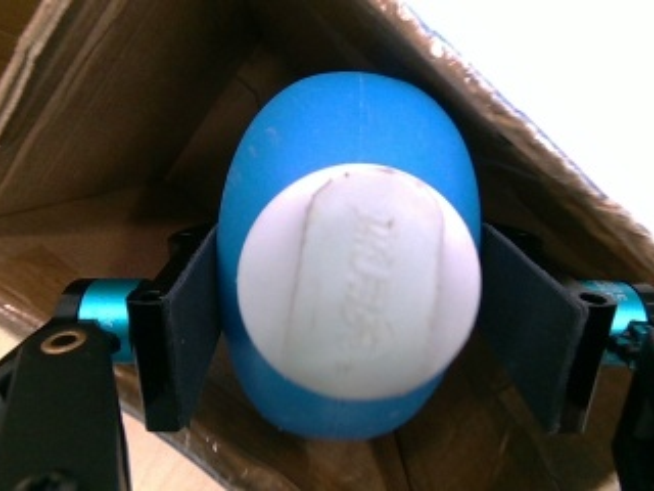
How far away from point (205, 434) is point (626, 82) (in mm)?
265

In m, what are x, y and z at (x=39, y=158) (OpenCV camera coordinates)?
(-0.071, -0.022, 0.106)

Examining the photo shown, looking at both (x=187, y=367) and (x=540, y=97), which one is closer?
(x=187, y=367)

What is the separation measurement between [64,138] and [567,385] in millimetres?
125

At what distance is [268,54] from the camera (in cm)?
22.8

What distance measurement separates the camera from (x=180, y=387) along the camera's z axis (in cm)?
7.6

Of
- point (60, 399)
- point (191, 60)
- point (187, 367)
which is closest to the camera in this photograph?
point (60, 399)

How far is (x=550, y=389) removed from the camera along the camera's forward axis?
0.256 feet

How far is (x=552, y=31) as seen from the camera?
23.2 cm

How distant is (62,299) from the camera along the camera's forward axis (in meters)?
0.076

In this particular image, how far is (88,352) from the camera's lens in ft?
0.209

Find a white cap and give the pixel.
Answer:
(358, 279)

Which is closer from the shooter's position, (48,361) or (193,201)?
(48,361)

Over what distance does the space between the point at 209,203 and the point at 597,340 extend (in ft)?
0.681

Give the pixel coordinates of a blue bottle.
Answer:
(342, 134)

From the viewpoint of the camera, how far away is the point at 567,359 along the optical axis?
7.4 cm

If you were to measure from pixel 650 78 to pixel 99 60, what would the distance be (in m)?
0.264

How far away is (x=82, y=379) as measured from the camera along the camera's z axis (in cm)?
5.9

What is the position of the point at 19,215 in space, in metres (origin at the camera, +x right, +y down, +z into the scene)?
(-0.084, -0.008, 0.117)
